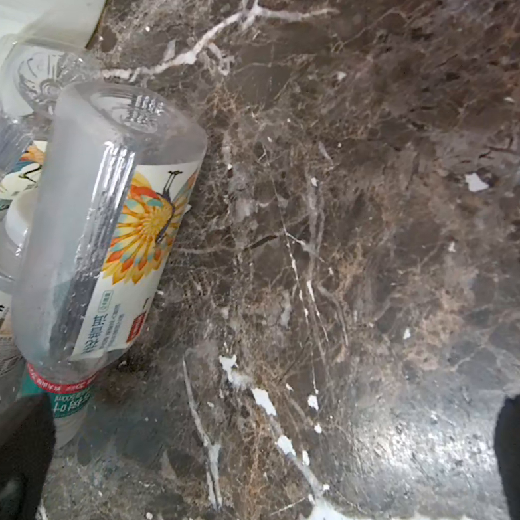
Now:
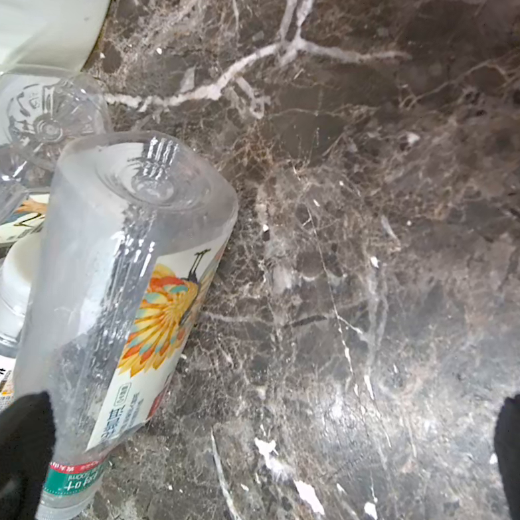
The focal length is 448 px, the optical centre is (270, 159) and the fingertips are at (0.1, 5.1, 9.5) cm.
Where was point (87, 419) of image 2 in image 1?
[73, 321]
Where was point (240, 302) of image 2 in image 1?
[209, 235]
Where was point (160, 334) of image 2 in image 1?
[139, 245]
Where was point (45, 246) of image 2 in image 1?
[43, 183]
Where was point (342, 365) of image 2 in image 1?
[289, 275]
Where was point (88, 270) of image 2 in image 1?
[78, 187]
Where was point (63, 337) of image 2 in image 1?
[54, 254]
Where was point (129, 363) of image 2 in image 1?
[111, 269]
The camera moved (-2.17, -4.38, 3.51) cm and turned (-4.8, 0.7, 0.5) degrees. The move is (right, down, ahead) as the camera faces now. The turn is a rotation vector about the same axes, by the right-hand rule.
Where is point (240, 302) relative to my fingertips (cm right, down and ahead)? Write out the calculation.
Match in image 1: (209, 235)
Lens distortion: small
With the camera's turn undone = (209, 235) rotated by (4.8, -0.7, -0.5) degrees = (205, 197)
Shift in y = 197 - 302 = -105 px
Pixels from centre = 197 - 159 = 38 px
Depth = (focal length × move down - pixels from centre × move ahead) / shift = (448 × (-4.38) - 38 × 3.51) / (-105) = (-1962.24 - 133.38) / (-105) = -2095.62 / (-105) = 20.0 cm
Right of the camera ≈ -1.3 cm
Down from the camera ≈ 5.9 cm
From the fingertips = (right, down, depth) - fingertips = (-1.3, 5.9, 20.0) - (0.1, 5.1, 9.5) = (-1.4, 0.8, 10.5) cm
Would the fingertips close on that exact spot? no
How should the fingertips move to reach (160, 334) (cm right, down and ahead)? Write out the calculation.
Match in image 1: (139, 245)
Lens distortion: small
With the camera's turn undone = (139, 245) rotated by (4.8, -0.7, -0.5) degrees = (135, 208)
Shift in y = 208 - 334 = -126 px
Pixels from centre = 208 - 159 = 49 px
Depth = (focal length × move down - pixels from centre × move ahead) / shift = (448 × (-4.38) - 49 × 3.51) / (-126) = (-1962.24 - 171.99) / (-126) = -2134.23 / (-126) = 16.9 cm
Right of the camera ≈ -4.1 cm
Down from the camera ≈ 6.1 cm
From the fingertips = (right, down, depth) - fingertips = (-4.1, 6.1, 16.9) - (0.1, 5.1, 9.5) = (-4.2, 1.0, 7.4) cm
Would the fingertips close on that exact spot? no
